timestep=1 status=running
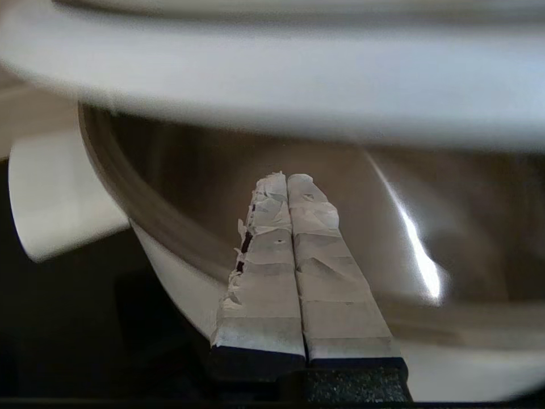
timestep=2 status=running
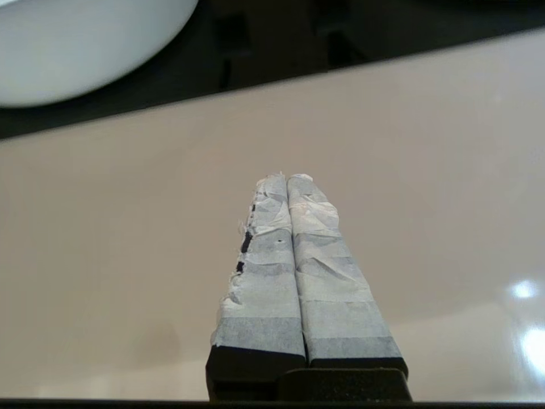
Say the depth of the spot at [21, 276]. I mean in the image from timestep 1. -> 241 millimeters
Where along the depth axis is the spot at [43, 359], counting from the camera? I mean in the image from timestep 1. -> 205 millimeters
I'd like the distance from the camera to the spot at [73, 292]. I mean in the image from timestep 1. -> 233 millimeters
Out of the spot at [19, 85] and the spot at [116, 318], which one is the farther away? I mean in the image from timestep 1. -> The spot at [19, 85]
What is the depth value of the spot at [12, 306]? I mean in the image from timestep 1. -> 226 millimeters
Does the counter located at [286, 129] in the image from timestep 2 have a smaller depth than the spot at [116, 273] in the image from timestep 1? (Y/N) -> N
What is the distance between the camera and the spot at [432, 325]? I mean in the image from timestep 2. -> 236 millimeters
